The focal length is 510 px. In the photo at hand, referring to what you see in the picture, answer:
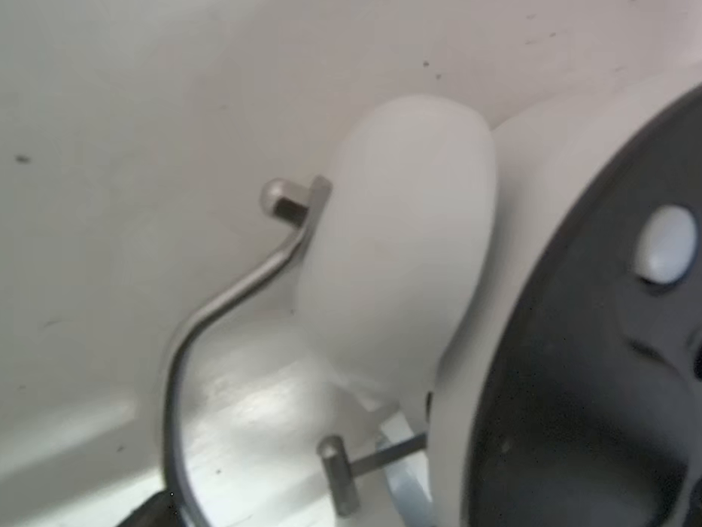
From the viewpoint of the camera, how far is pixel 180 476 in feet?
0.390

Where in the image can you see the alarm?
(685, 364)

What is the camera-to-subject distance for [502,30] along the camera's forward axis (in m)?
0.107

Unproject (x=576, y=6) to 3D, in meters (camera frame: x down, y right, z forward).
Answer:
(-0.058, 0.054, 0.110)

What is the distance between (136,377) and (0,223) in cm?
3.5

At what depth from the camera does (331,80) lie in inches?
4.00

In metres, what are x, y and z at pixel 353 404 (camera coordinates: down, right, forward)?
(0.032, 0.002, 0.128)

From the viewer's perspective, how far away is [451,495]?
76mm

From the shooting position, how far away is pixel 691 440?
86mm

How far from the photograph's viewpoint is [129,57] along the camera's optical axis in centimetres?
9.3

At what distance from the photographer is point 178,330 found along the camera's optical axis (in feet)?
0.363

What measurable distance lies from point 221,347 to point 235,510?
0.129 ft

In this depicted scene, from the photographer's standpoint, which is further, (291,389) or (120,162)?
(291,389)

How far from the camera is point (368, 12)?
0.325 ft

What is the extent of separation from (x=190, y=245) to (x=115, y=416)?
36 mm

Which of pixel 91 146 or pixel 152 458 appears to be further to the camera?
pixel 152 458

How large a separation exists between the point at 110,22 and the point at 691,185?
3.84 inches
